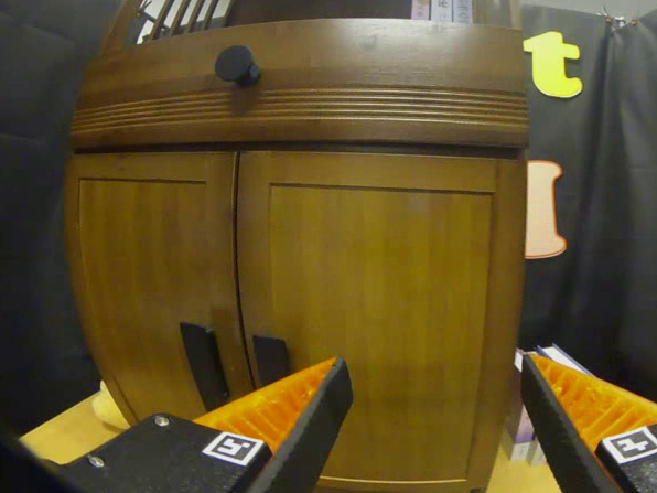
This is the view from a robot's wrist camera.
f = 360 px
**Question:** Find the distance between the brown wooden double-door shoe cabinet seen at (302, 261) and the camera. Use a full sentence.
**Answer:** The z-distance from the camera to the brown wooden double-door shoe cabinet seen at (302, 261) is 37.3 centimeters.

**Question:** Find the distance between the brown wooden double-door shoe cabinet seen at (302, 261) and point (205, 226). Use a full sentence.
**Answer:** From the brown wooden double-door shoe cabinet seen at (302, 261) to point (205, 226) it is 12.6 centimeters.

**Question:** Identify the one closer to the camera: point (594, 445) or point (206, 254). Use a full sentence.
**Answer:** Out of point (594, 445) and point (206, 254), closest to the camera is point (594, 445).

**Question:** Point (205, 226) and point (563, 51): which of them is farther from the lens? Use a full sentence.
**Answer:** In this photo, of point (205, 226) and point (563, 51), the more distant one is point (563, 51).

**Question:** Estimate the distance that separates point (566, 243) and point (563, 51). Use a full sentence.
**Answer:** A string stretched from point (566, 243) to point (563, 51) would measure 73.6 centimeters.

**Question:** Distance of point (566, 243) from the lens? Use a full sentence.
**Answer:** Point (566, 243) has a depth from the camera of 85.5 centimeters.

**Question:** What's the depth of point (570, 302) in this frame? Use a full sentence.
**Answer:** In camera coordinates, point (570, 302) has a depth of 87.7 centimeters.

